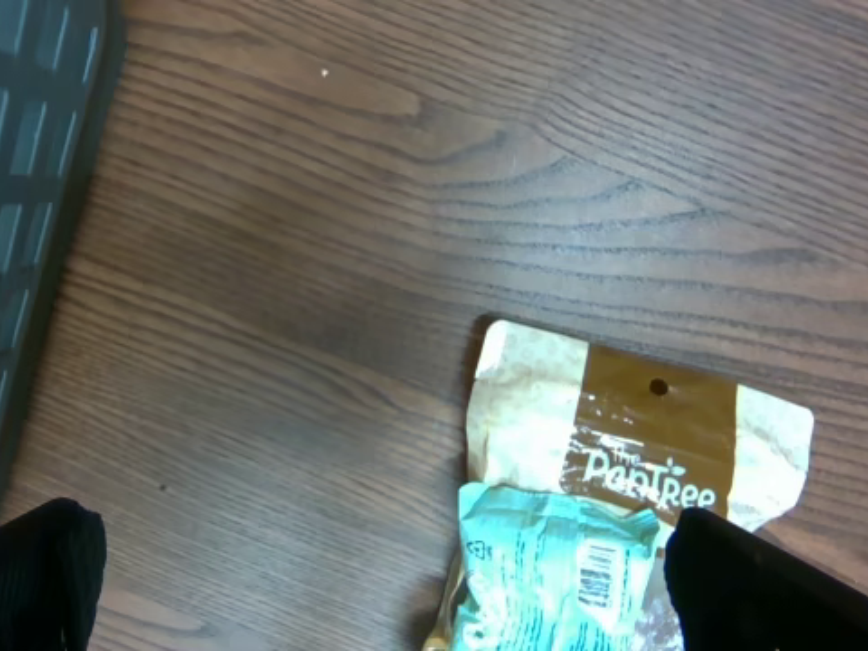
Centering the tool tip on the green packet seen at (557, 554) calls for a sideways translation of 7 centimeters right.
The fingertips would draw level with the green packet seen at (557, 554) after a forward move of 10 centimeters.
